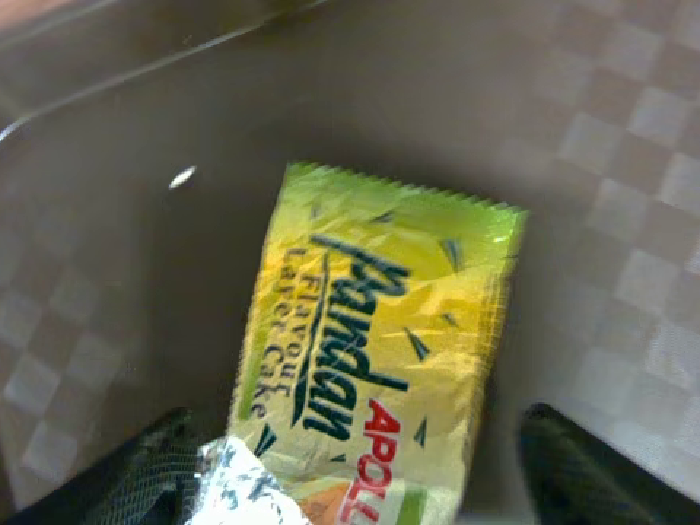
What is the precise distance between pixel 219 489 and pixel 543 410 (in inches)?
2.53

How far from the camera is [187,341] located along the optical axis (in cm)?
11.9

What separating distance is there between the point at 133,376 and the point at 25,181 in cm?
6.0

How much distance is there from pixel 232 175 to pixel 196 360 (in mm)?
48

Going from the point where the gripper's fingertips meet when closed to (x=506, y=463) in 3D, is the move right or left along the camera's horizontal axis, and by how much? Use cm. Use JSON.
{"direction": "right", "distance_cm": 3.5}

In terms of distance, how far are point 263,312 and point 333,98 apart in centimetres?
5.8

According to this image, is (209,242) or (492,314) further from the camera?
(209,242)

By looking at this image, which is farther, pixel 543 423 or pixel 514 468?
pixel 514 468

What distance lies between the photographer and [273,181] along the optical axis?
0.12 meters

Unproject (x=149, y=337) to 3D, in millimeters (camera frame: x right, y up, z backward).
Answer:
(-51, -19, -121)

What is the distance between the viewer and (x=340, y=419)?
0.306 ft

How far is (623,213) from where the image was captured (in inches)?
4.36

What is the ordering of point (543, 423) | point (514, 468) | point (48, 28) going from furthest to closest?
point (48, 28) > point (514, 468) > point (543, 423)

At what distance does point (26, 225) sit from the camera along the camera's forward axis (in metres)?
0.13

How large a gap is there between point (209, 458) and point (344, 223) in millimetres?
55

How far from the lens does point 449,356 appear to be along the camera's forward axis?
0.09 metres

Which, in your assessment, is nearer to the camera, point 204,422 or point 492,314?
point 492,314

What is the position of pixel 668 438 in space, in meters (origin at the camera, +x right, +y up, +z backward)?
(0.073, -0.040, -0.105)

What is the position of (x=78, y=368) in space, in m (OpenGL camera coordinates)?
(-0.069, -0.027, -0.122)

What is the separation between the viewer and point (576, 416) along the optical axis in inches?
4.25

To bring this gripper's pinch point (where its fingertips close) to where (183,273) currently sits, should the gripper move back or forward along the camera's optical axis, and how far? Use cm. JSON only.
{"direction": "forward", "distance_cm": 2.6}

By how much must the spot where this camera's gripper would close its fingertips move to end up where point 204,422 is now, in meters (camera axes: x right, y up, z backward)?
(-0.037, -0.005, -0.022)

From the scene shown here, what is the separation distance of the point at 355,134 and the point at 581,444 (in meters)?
0.08

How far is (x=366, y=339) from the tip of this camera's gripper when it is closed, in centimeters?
1.9

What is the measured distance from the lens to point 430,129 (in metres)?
0.12

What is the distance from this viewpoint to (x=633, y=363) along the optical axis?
0.11 meters

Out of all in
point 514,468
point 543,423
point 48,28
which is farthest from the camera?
point 48,28
